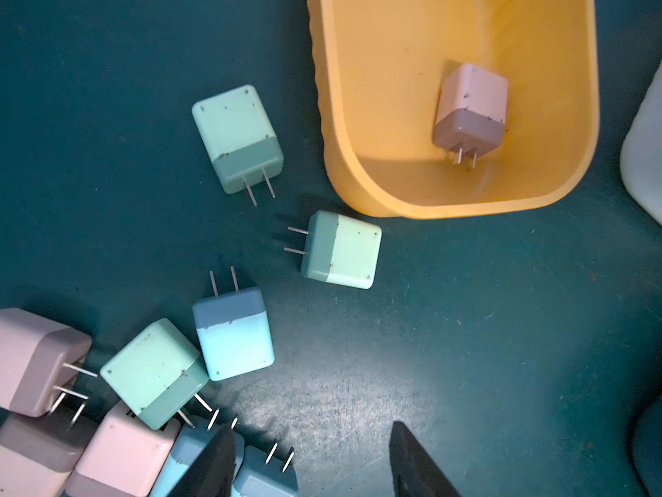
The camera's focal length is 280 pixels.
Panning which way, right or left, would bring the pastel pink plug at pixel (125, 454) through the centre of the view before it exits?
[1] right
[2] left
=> 2
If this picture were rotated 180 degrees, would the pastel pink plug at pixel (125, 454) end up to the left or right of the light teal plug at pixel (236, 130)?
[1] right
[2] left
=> 1
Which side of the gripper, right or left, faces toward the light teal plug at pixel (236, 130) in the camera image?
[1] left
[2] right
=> 1
